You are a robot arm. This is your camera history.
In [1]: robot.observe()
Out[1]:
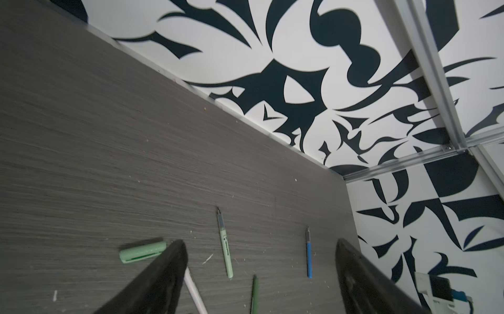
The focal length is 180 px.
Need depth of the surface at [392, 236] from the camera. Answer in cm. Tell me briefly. Its depth is about 71.3 cm.
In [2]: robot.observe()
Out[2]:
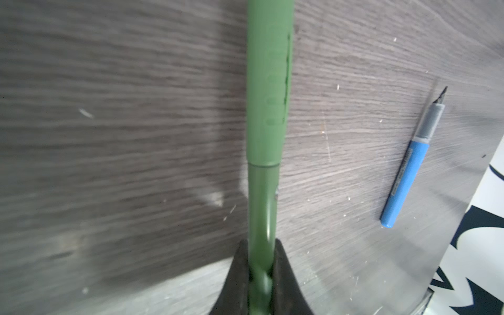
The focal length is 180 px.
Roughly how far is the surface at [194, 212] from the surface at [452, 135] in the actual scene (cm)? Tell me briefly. The distance is about 28.3 cm.
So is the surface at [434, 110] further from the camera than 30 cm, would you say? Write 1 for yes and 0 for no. 0
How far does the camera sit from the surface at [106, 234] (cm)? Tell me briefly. I'd say 6.3 cm.
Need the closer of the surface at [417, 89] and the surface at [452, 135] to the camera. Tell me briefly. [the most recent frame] The surface at [417, 89], by the look of it.
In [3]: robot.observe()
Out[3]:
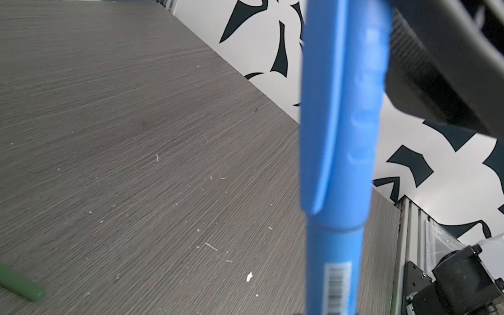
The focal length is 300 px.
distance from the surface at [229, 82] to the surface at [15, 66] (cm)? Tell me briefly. Close to 32.6 cm.
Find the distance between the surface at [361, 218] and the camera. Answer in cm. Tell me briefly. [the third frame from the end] That's 81.7 cm.
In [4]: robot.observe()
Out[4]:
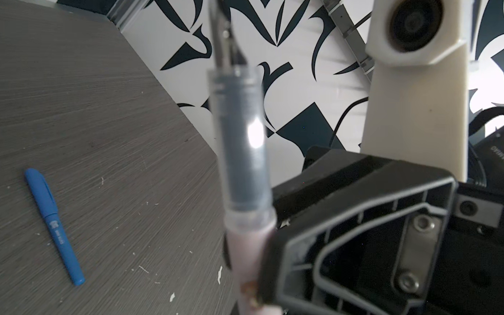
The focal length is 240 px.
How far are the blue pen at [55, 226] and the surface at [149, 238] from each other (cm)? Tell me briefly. Close to 12.2 cm.
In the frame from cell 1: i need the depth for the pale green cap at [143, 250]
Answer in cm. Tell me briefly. 25.9 cm.
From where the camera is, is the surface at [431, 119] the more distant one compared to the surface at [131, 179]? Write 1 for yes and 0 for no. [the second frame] 1
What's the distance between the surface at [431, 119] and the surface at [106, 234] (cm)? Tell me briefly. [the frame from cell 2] I get 22.0 cm.
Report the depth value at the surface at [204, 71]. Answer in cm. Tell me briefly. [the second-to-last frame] The surface at [204, 71] sits about 64.5 cm away.
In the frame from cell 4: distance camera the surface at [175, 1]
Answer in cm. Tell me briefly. It's 66.3 cm away.
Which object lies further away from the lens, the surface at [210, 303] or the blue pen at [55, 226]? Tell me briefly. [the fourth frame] The surface at [210, 303].
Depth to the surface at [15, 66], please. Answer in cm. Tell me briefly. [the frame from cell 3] Depth: 44.5 cm.
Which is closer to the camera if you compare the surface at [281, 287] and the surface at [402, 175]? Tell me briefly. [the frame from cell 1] The surface at [281, 287].
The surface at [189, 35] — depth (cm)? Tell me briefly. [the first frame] Maybe 36.8 cm.
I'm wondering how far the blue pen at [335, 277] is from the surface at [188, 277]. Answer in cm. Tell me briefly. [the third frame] Looks like 31.4 cm.
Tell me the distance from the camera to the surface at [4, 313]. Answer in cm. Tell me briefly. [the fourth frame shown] Looks like 22.8 cm.
